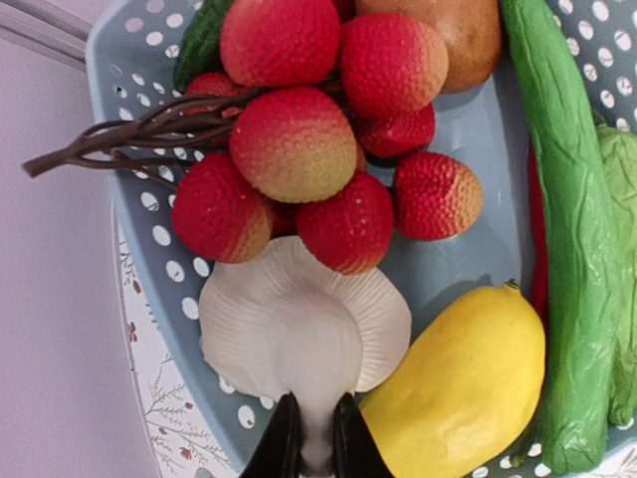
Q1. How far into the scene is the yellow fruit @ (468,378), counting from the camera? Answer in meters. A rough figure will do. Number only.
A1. 0.10

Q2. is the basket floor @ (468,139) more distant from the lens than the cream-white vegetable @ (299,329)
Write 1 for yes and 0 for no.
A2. 1

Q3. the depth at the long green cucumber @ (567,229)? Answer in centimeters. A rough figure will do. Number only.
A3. 10

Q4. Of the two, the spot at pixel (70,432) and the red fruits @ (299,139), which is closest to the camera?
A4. red fruits @ (299,139)

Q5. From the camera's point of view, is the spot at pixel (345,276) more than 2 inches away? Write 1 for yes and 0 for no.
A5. 1

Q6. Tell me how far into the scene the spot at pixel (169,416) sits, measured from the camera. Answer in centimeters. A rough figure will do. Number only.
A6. 21

